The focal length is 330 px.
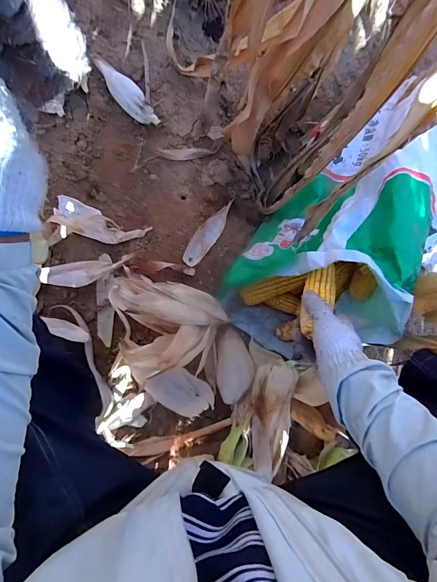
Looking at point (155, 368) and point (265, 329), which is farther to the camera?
point (265, 329)

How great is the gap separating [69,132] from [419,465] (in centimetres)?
84.3

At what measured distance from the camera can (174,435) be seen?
0.69 metres

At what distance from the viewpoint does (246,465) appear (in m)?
0.71

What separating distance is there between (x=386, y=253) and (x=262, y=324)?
313 millimetres

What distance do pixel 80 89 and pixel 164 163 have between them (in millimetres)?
236

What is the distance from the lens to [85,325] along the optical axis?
0.70 meters

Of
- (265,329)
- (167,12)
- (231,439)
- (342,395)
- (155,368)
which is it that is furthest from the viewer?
(167,12)

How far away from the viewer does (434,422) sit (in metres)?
0.35

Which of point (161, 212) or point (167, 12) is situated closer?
point (161, 212)

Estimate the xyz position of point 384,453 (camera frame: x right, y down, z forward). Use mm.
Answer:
(176, 172, 350)

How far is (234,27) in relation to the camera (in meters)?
0.55

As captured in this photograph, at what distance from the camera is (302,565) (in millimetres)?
213

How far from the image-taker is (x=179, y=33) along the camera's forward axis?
33.63 inches

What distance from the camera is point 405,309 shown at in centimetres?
48.8

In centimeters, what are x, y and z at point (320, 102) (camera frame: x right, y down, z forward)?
(28.1, -52.3, 91.5)

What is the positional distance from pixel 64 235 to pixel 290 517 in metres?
0.68

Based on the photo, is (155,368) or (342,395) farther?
(155,368)

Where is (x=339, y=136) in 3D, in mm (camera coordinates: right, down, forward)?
(173, -220, 471)

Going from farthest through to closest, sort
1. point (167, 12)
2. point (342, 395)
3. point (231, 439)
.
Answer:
point (167, 12), point (231, 439), point (342, 395)

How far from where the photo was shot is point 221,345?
73.5 centimetres

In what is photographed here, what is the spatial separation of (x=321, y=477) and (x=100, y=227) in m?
0.63

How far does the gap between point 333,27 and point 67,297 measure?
2.238 ft
